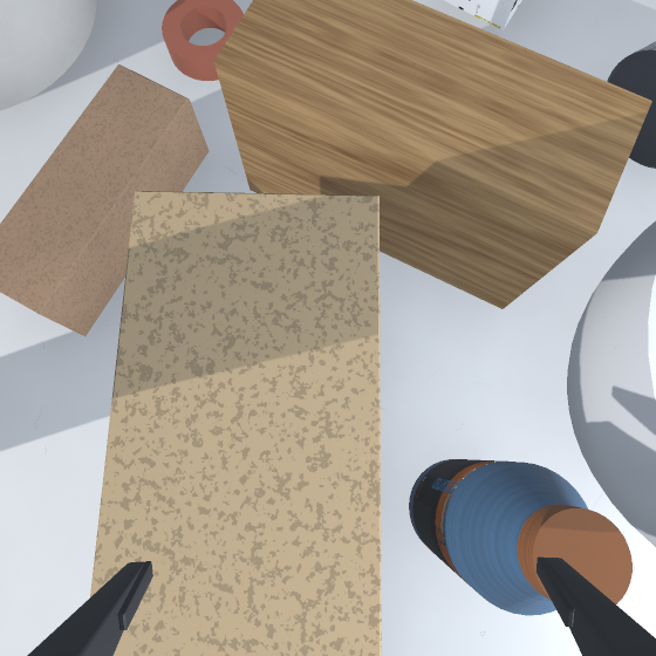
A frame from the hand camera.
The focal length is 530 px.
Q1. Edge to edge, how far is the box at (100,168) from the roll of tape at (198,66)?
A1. around 43 mm

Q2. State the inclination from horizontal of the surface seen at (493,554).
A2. around 64 deg

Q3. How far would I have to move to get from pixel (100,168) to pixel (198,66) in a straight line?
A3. around 116 mm

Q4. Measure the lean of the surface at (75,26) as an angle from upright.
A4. around 5 deg

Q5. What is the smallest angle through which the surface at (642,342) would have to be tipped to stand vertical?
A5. around 1 deg

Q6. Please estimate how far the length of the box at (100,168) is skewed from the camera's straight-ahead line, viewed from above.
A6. around 27 deg

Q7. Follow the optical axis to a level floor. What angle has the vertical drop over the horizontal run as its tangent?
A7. around 77 deg

